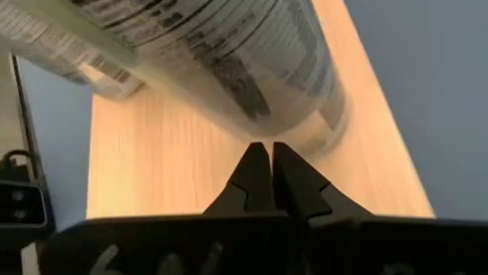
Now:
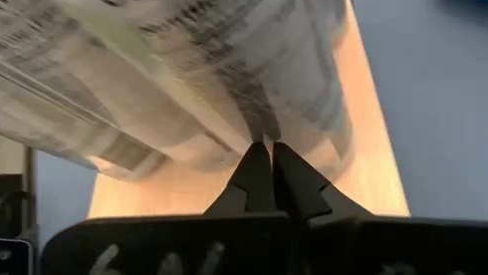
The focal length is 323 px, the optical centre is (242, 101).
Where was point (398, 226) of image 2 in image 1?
on the gripper
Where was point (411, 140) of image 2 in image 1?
[376, 15]
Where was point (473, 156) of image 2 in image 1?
[430, 14]
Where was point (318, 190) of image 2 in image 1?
on the gripper
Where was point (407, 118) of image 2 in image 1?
out of view
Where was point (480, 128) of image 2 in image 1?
out of view
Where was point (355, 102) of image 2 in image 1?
out of view
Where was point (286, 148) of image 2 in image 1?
on the gripper
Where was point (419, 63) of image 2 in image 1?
out of view
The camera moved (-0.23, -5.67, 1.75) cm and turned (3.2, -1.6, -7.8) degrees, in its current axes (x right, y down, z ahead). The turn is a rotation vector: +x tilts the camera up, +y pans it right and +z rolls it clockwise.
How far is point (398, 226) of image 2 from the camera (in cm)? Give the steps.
In image 1: it moves with the camera, so can't triangulate
Depth ≈ 3.6 cm
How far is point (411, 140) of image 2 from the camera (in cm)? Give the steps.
In image 1: (376, 15)
Lens distortion: small
Corrected for the turn = (376, 15) rotated by (-3.2, 1.6, 7.8) degrees = (394, 53)
Disparity in y = 53 - 140 = -87 px
Pixels from centre = 53 - 101 = -48 px
Depth = (focal length · move down - pixels from centre · move ahead) / disparity = (323 · (-5.67) - (-48) · 1.75) / (-87) = (-1831.41 - (-84)) / (-87) = -1747.41 / (-87) = 20.1 cm
